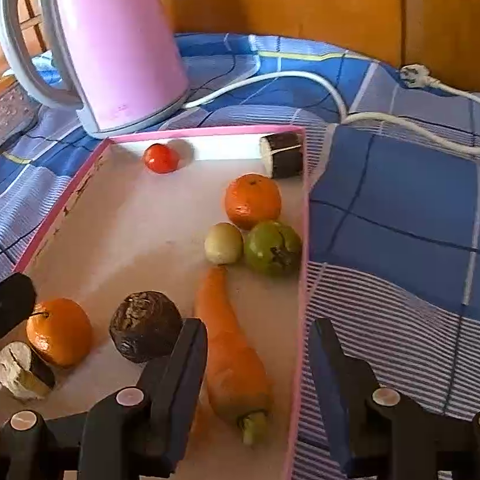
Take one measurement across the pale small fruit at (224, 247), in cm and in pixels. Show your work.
Physical size ~ 2.6 cm
Opposite edges: (224, 222), (224, 265)
Apparent size = 265 - 222 = 43 px
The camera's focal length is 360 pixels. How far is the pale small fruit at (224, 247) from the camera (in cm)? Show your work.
Depth = focal length * physical size / apparent size = 360 * 2.6 / 43 = 21.8 cm
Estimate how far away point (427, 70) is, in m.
0.381
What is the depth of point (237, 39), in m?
0.448
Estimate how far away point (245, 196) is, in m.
0.228
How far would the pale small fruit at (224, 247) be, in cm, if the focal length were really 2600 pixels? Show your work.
Depth = focal length * physical size / apparent size = 2600 * 2.6 / 43 = 157.2 cm
